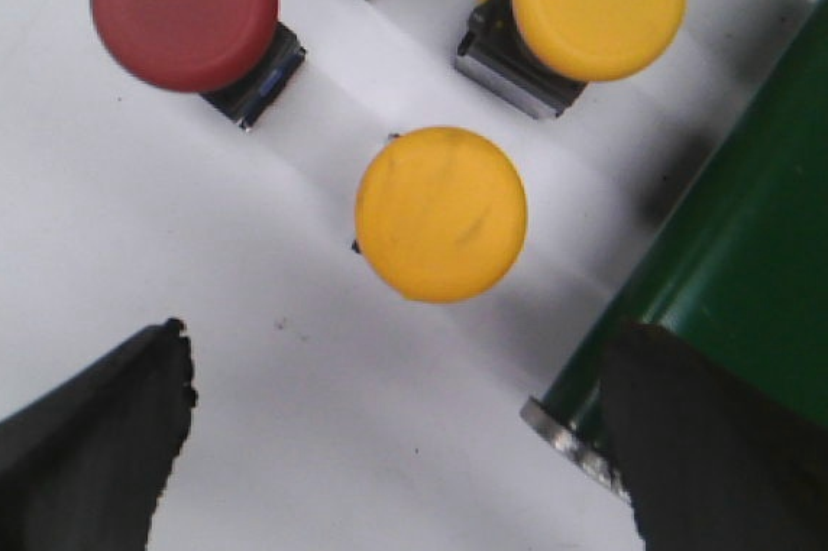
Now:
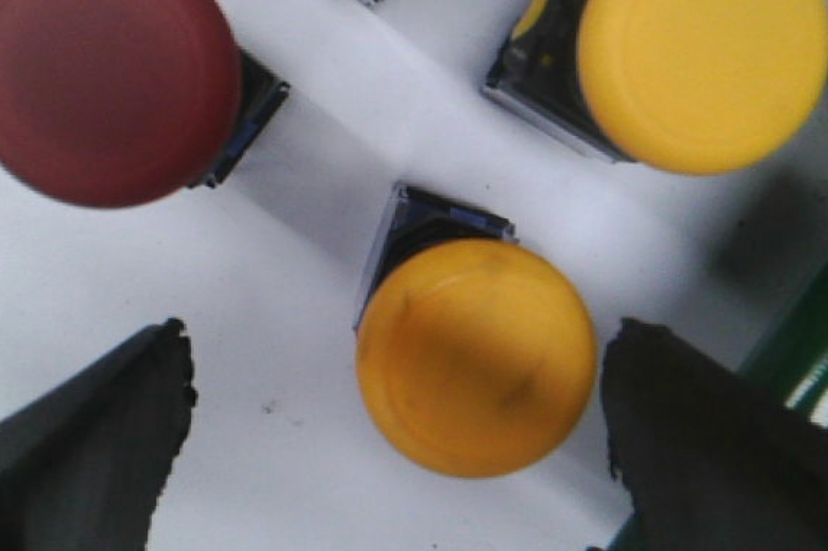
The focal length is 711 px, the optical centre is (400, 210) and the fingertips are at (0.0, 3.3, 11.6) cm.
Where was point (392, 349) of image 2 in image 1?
[380, 200]
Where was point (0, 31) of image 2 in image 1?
out of view
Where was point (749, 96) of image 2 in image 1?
[629, 21]
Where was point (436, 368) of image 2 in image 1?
[411, 215]
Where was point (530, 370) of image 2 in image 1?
[479, 217]
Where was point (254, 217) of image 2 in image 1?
[273, 164]
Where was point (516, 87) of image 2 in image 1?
[477, 47]
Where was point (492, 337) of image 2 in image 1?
[452, 192]
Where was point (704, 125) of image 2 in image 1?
[600, 42]
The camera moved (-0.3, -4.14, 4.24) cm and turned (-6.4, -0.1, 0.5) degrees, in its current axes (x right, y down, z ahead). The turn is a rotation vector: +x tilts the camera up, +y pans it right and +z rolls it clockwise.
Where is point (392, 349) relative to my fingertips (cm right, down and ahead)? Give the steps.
Same point in image 1: (380, 200)
Lens distortion: small
With the camera's turn undone = (380, 200) rotated by (6.4, 0.1, -0.5) degrees = (381, 120)
Disparity in y = 120 - 349 = -229 px
Pixels from centre = 120 - 210 = -90 px
Depth = (focal length * move down - pixels from centre * move ahead) / disparity = (711 * (-4.14) - (-90) * 4.24) / (-229) = (-2943.54 - (-381.6)) / (-229) = -2561.94 / (-229) = 11.2 cm
Right of the camera = (x - centre x) * depth / focal length = (392 - 400) * 11.2 / 711 = -0.1 cm
Down from the camera = (y - centre y) * depth / focal length = (349 - 210) * 11.2 / 711 = 2.2 cm
From the fingertips = (right, down, depth) - fingertips = (-0.1, 2.2, 11.2) - (0.0, 3.3, 11.6) = (-0.1, -1.1, -0.4) cm
Between the fingers? maybe
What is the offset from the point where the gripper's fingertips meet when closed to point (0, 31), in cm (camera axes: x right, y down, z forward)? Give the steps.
Same point in image 1: out of view, so can't triangulate
Depth ≈ 9.9 cm
Right of the camera = (x - centre x) * depth / focal length = (0 - 400) * 9.9 / 711 = -5.6 cm
Down from the camera = (y - centre y) * depth / focal length = (31 - 210) * 9.9 / 711 = -2.5 cm
From the fingertips = (right, down, depth) - fingertips = (-5.6, -2.5, 9.9) - (0.0, 3.3, 11.6) = (-5.6, -5.8, -1.7) cm
Between the fingers? no
